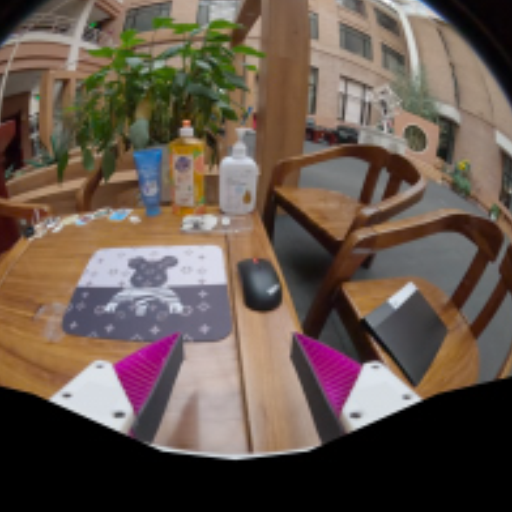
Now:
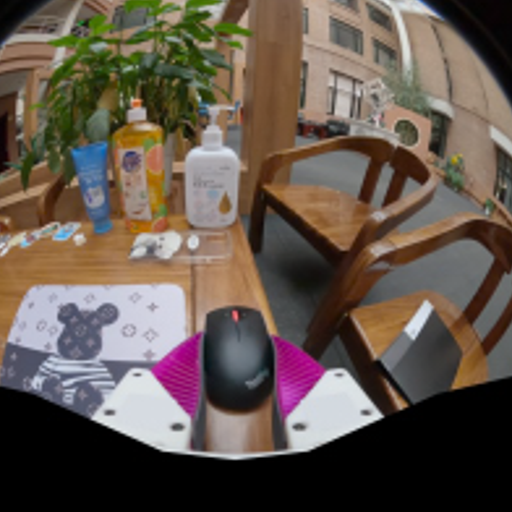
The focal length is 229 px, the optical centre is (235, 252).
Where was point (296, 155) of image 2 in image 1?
[303, 161]
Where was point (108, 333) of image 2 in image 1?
[171, 272]
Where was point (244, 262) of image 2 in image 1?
[260, 234]
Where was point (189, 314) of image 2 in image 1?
[226, 261]
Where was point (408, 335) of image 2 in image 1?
[391, 305]
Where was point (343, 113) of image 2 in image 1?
[353, 119]
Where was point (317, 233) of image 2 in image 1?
[319, 227]
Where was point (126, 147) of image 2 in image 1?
[180, 154]
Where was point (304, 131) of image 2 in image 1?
[314, 137]
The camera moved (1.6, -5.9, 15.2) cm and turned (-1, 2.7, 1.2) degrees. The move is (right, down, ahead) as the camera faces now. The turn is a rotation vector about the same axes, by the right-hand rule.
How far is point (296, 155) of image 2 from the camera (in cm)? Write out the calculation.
In image 1: (303, 161)
Lens distortion: too large to triangulate
Depth: about 98.8 cm
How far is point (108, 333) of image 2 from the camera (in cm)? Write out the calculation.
In image 1: (171, 272)
Lens distortion: too large to triangulate
Depth: about 20.7 cm
